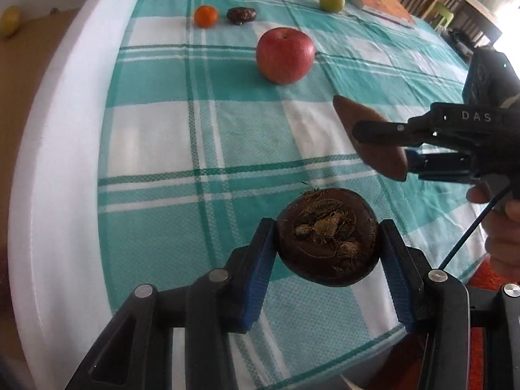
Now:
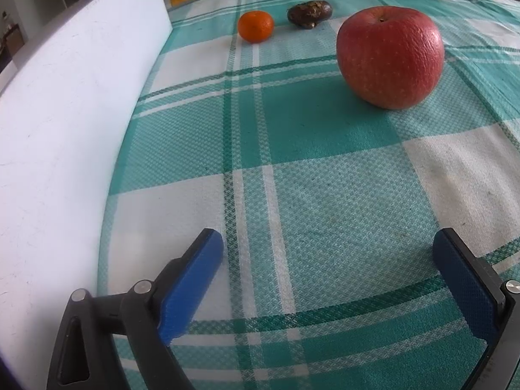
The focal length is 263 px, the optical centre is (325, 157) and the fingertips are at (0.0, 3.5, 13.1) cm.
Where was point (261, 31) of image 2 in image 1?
[210, 21]
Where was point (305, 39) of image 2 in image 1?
[235, 32]
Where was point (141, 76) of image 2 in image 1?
[121, 32]
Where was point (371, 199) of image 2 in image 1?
[262, 123]
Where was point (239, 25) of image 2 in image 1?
[195, 13]
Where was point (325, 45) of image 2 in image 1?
[247, 39]
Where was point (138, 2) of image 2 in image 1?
out of view
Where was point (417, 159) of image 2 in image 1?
[287, 110]
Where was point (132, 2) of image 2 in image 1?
out of view
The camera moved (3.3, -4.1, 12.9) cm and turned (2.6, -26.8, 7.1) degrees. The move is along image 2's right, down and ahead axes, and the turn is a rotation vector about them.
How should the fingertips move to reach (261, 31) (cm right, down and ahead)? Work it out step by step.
Match in image 1: (210, 21)
Lens distortion: too large to triangulate
Depth ≈ 21.0 cm
Right of the camera ≈ -5.7 cm
Down from the camera ≈ -11.3 cm
From the fingertips = (right, down, depth) - fingertips = (-5.7, -11.3, 21.0) - (0.0, 3.5, 13.1) = (-5.7, -14.8, 7.9) cm
Between the fingers? no
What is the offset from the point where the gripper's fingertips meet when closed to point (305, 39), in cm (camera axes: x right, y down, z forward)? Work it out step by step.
Match in image 1: (235, 32)
Lens distortion: too large to triangulate
Depth ≈ 21.9 cm
Right of the camera ≈ -1.8 cm
Down from the camera ≈ -10.6 cm
From the fingertips = (right, down, depth) - fingertips = (-1.8, -10.6, 21.9) - (0.0, 3.5, 13.1) = (-1.8, -14.1, 8.8) cm
Between the fingers? no
